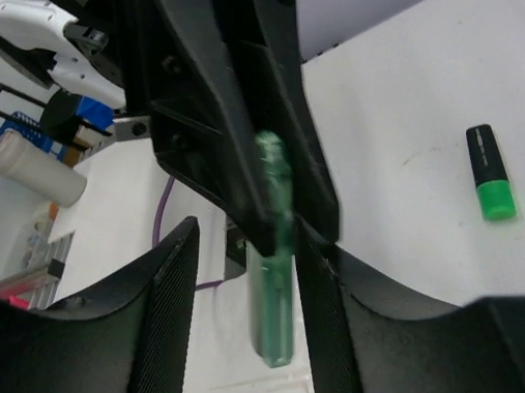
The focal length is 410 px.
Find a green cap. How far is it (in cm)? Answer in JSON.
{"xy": [494, 193], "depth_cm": 36.5}
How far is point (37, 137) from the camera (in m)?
2.208
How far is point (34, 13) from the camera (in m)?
0.368
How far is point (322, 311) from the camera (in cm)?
9.1
